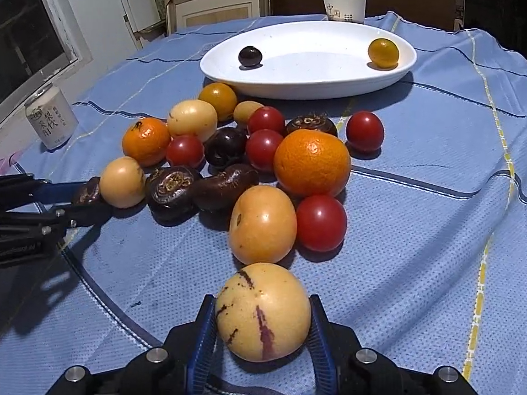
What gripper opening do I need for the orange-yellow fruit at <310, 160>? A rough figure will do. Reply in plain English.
I'd put it at 0.04 m.
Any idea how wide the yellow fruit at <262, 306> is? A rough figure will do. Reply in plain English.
About 0.04 m.
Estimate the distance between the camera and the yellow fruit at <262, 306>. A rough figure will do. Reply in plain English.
Close to 0.10 m.
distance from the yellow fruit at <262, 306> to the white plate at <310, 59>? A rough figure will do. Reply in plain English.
roughly 0.33 m
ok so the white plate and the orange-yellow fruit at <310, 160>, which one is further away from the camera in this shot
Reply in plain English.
I'd go with the white plate.
